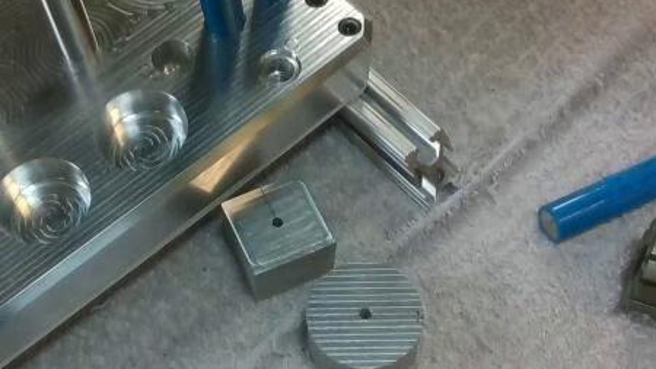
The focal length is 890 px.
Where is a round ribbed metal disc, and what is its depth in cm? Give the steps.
Position in the image: (365, 315)
Edges: (308, 326), (422, 326)
Size in the image = 422 − 308 = 114 px
Actual size ≈ 4.7 cm
Distance = focal length × actual size ÷ size in the image = 890 × 4.7 ÷ 114 = 36.7 cm
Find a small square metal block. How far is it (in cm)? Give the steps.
Position in the image: (283, 242)
Edges: (261, 187), (300, 283)
Size in the image = √((300 − 261)² + (283 − 187)²) = 104 px
Actual size ≈ 4.7 cm
Distance = focal length × actual size ÷ size in the image = 890 × 4.7 ÷ 104 = 40.2 cm
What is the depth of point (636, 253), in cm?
40.5
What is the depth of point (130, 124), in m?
0.386
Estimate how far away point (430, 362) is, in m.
0.392
